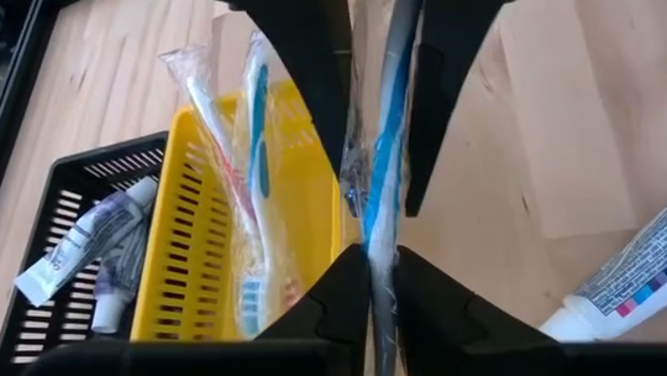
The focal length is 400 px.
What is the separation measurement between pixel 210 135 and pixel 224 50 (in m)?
0.15

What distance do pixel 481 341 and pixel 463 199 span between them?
0.17m

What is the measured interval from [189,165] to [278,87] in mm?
75

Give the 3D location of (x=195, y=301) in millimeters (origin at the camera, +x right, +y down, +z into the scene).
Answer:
(-80, 66, 231)

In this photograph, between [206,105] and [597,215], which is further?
[206,105]

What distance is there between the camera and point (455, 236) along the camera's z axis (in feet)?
0.69

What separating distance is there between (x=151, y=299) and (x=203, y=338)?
4.1 centimetres

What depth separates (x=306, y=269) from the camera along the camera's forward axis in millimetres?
236

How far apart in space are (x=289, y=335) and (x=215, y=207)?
0.21m

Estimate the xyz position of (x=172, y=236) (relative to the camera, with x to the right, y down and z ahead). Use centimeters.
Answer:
(-9.1, 2.8, 22.7)

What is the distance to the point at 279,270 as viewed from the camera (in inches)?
8.10

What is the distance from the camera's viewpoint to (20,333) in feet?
0.81

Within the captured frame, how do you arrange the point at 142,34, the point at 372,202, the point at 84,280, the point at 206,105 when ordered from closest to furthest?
the point at 372,202, the point at 206,105, the point at 84,280, the point at 142,34

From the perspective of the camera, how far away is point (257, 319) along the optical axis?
199 mm

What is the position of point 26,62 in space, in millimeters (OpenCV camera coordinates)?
(-348, -142, 461)

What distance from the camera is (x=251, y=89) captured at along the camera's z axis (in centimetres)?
21.6

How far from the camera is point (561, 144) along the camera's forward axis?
0.678 feet

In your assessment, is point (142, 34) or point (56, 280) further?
point (142, 34)

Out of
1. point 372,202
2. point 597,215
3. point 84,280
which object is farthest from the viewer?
point 84,280

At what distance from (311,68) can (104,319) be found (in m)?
0.23

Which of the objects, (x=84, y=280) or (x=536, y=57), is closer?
(x=536, y=57)

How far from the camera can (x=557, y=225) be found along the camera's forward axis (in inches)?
7.60

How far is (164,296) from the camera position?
22.0 cm
